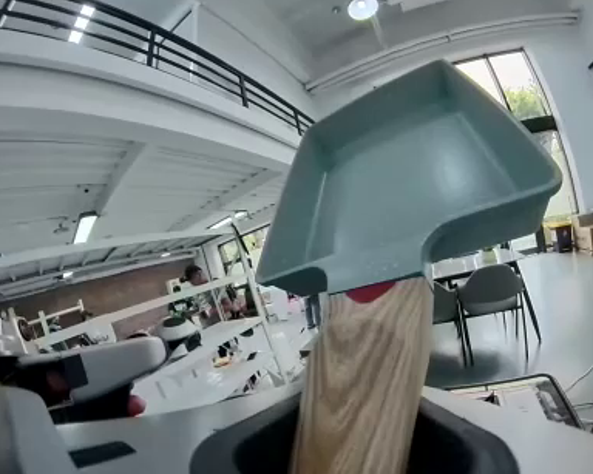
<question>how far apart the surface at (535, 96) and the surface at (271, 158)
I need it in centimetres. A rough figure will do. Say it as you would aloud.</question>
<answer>five hundred centimetres</answer>
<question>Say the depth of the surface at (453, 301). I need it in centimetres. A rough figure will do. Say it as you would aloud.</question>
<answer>one hundred thirty-four centimetres</answer>
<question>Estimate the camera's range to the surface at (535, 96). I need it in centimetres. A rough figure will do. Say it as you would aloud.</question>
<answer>two hundred seventy-three centimetres</answer>
